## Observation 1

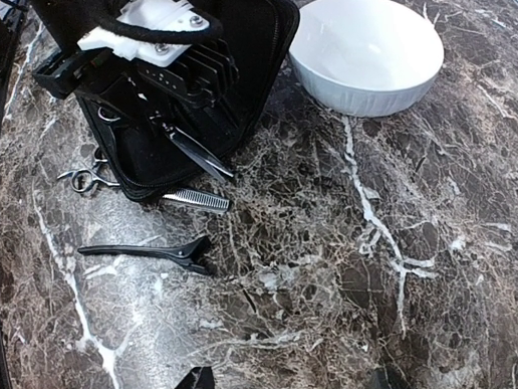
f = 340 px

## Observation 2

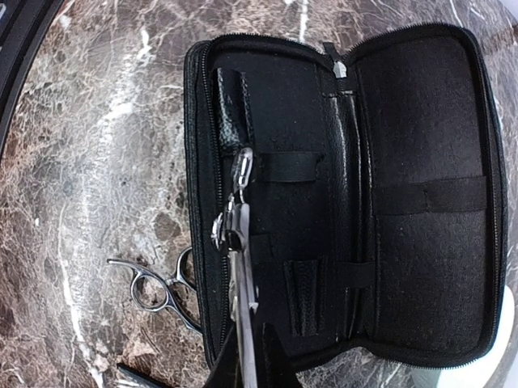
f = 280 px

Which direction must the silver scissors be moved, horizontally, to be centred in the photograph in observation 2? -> right
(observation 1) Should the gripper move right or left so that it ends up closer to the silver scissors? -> left
